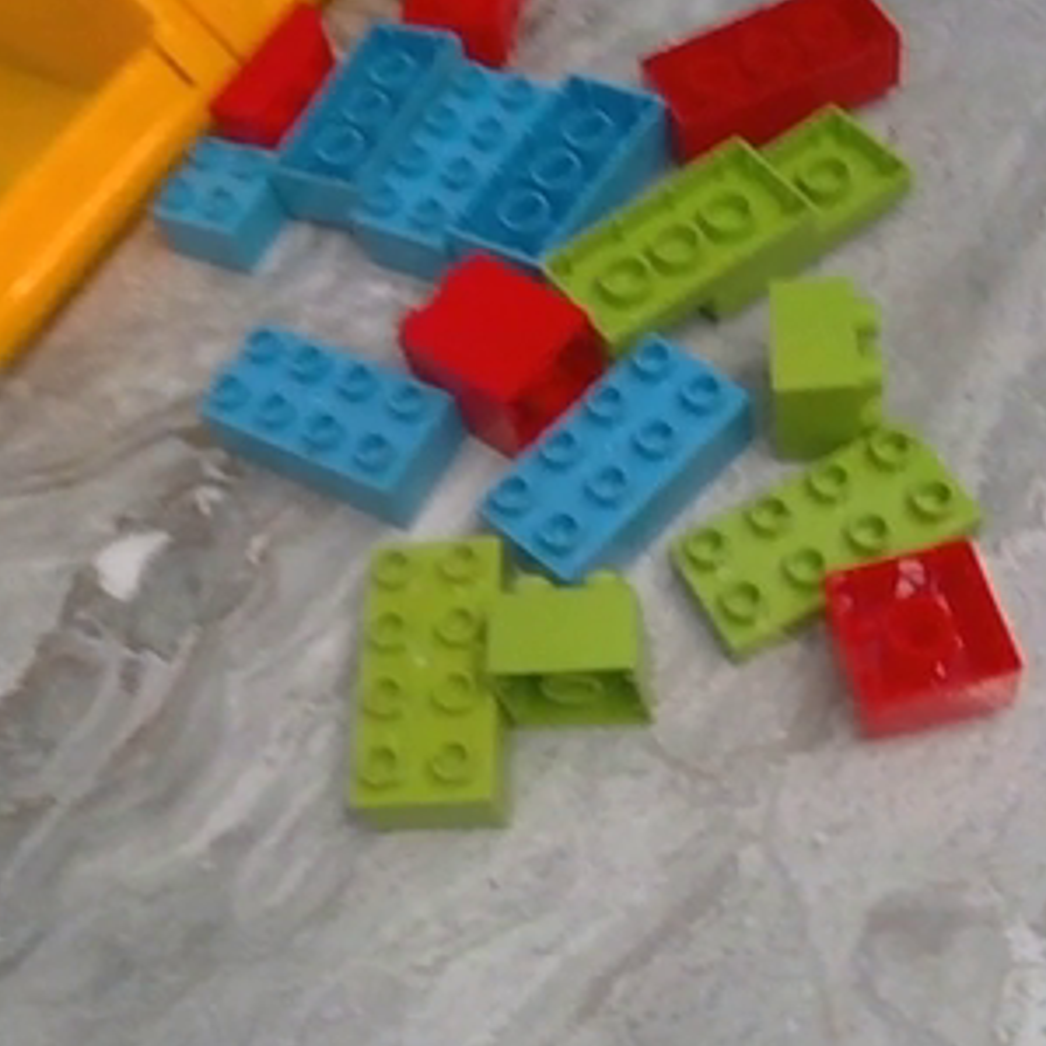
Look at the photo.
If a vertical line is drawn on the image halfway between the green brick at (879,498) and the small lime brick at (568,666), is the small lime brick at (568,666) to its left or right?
Left
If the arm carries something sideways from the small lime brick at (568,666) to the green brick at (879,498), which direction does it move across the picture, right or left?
Right
